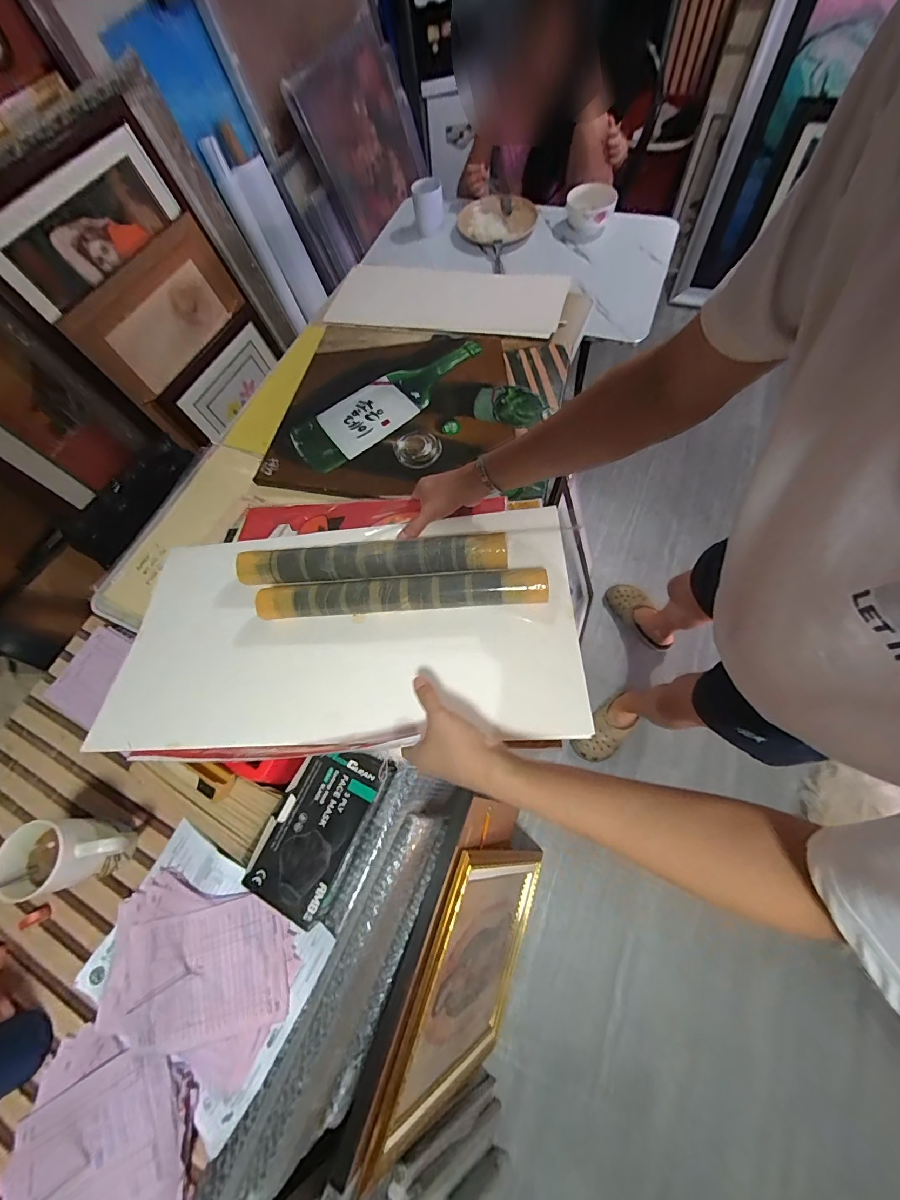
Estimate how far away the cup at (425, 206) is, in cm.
117.6
